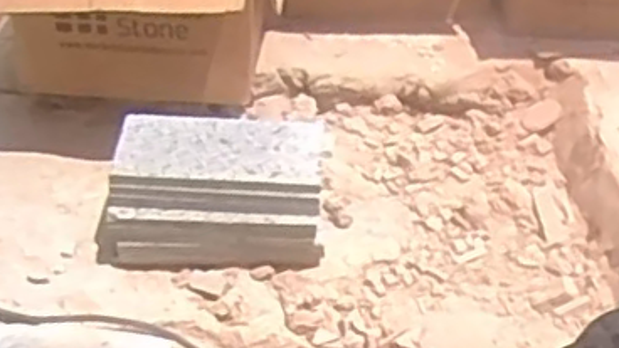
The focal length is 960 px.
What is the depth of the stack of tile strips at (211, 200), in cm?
95.4
